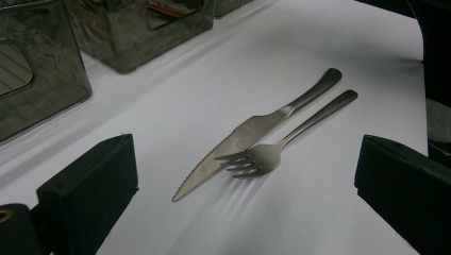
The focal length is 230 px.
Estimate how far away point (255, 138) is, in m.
0.185
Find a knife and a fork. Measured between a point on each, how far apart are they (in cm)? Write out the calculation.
Knife: pixel (254, 129), depth ≈ 19.2 cm
Fork: pixel (257, 160), depth ≈ 17.0 cm
Offset in the image plane ≈ 2.3 cm
Depth offset = 19.2 − 17.0 = 2.2 cm
Total distance = √(offset in the image plane² + depth offset²) = √(2.3² + 2.2²) = 3.2 cm
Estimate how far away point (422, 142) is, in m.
0.213
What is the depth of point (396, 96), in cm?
26.0
